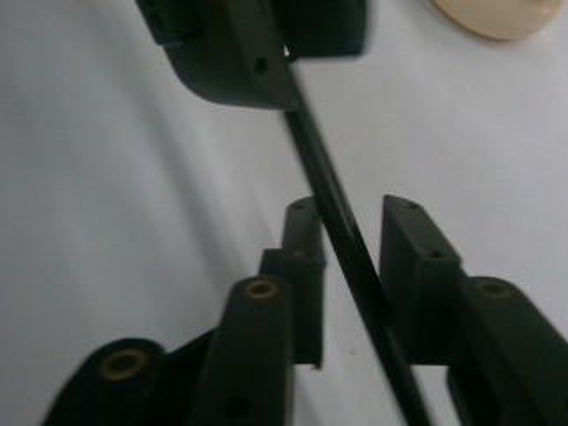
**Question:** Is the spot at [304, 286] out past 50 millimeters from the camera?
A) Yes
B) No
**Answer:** A

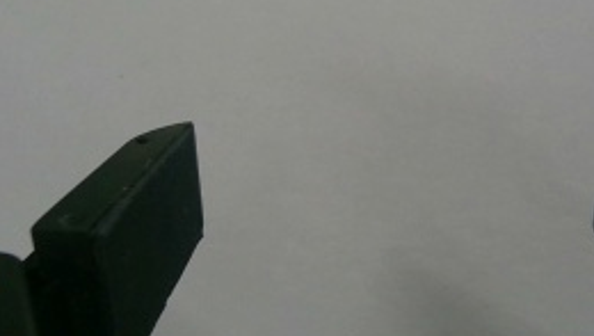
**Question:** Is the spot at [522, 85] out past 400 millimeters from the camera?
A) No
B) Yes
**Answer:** A

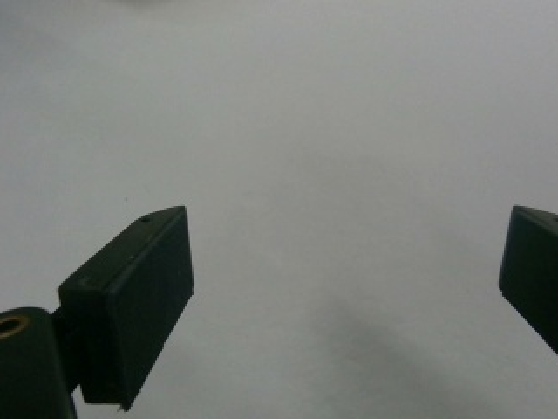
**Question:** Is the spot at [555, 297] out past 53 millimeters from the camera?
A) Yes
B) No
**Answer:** A

